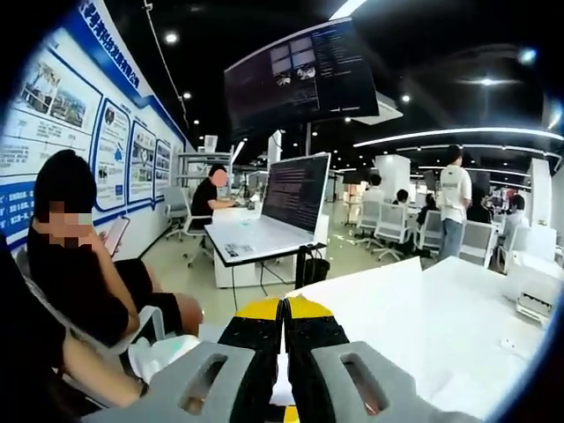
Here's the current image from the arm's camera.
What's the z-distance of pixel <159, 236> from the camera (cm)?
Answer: 296.7 cm.
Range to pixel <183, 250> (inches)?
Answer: 103.9 in.
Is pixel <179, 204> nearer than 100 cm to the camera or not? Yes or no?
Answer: No.
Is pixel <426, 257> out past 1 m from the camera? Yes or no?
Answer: Yes.
